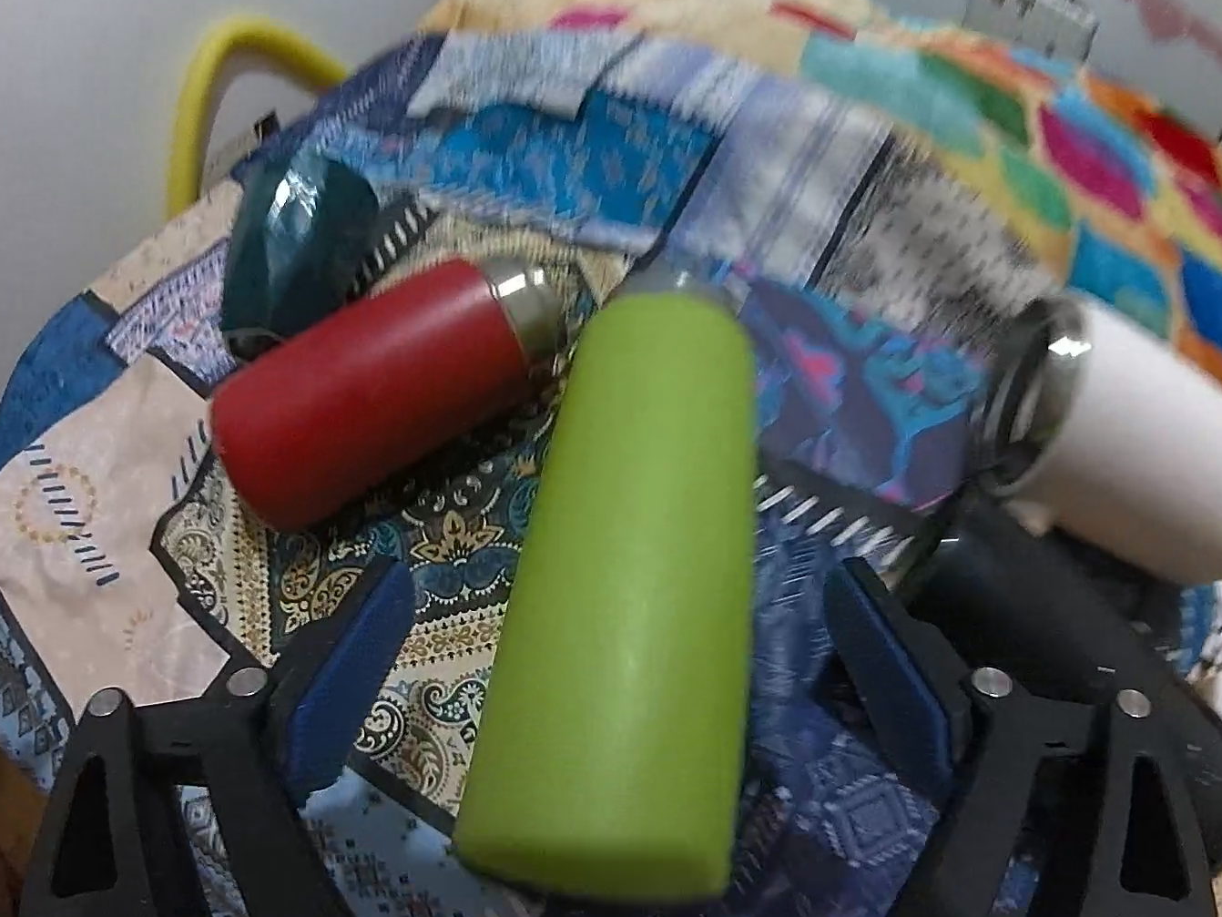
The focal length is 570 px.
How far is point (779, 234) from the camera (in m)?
0.390
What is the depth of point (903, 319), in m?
0.394
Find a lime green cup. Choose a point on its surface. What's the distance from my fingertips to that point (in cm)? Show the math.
Where the fingertips would meet: pixel (622, 574), depth ≈ 12.9 cm
Lime green cup: pixel (611, 737), depth ≈ 9.1 cm
Ahead = object depth - fingertip depth = 9.1 - 12.9 = -3.8 cm
Right of the fingertips ≈ -0.2 cm
Down from the fingertips ≈ 2.2 cm
Total distance = √(ahead² + right² + down²) = √((-3.8)² + (-0.2)² + 2.2²) = 4.4 cm
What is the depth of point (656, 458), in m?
0.134
